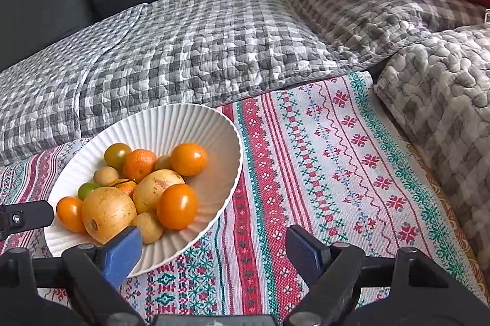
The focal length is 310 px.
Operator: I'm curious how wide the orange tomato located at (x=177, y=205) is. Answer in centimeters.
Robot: 3.1
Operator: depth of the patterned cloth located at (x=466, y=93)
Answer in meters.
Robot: 0.198
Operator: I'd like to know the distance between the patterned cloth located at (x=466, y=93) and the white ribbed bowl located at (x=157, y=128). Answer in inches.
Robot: 12.6
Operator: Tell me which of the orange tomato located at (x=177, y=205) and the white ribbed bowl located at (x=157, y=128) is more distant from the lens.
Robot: white ribbed bowl
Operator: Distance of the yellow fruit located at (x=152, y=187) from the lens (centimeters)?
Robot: 25.3
